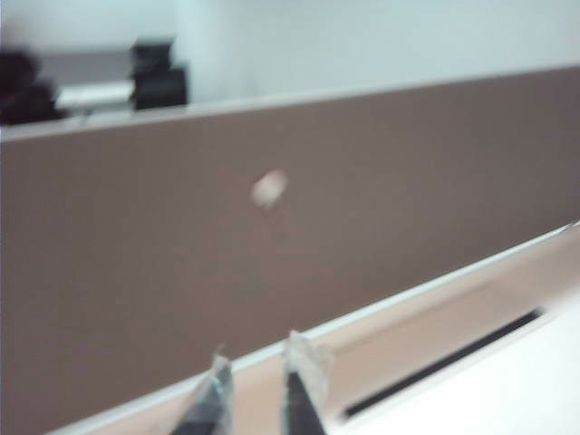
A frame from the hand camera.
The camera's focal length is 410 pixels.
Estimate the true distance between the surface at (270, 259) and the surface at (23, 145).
approx. 26.9 cm

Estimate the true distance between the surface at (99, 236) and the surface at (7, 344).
approx. 12.6 cm

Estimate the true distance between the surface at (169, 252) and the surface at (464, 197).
approx. 46.1 cm

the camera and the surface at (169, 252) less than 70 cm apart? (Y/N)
Y

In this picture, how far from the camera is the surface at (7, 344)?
approx. 36.8 cm

